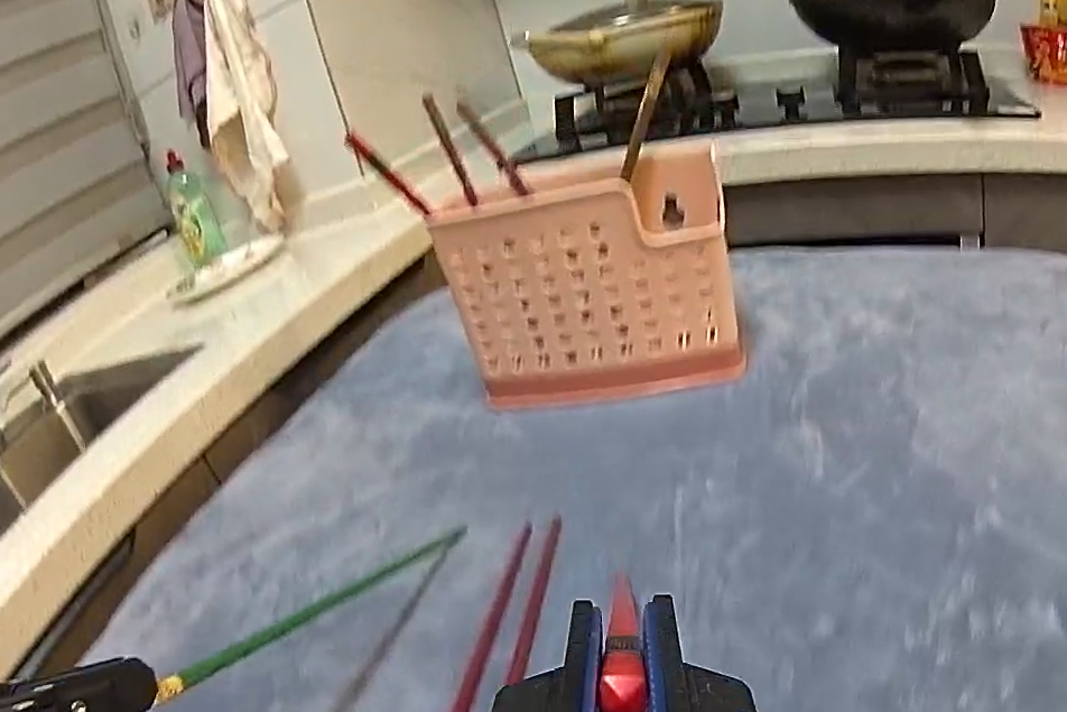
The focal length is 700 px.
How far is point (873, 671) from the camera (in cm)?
26.3
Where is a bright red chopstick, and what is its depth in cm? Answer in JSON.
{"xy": [543, 576], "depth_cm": 34.8}
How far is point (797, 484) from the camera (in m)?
0.362
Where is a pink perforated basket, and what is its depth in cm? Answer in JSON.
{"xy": [593, 287], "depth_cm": 42.6}
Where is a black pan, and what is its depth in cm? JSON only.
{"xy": [879, 9], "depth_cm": 74.2}
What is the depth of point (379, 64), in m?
0.908
